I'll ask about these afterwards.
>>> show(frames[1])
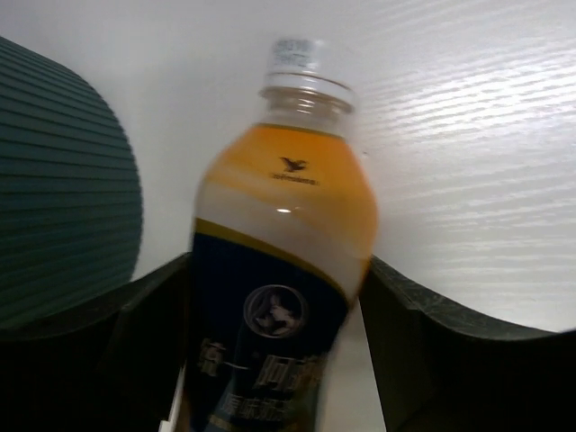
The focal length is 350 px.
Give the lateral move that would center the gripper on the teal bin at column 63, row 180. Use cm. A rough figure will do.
Compared with the fingertips, the teal bin at column 63, row 180 sits off to the side by 8 cm to the left.
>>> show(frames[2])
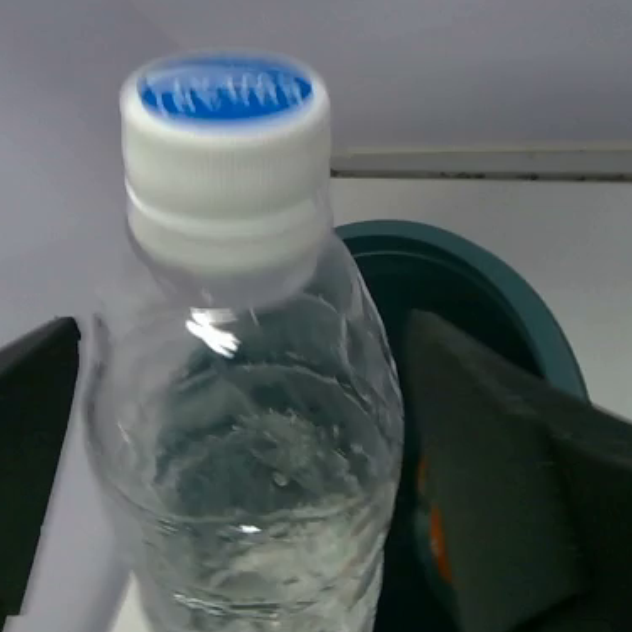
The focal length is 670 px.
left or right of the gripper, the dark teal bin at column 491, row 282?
To reach the dark teal bin at column 491, row 282, the hand has to go right.
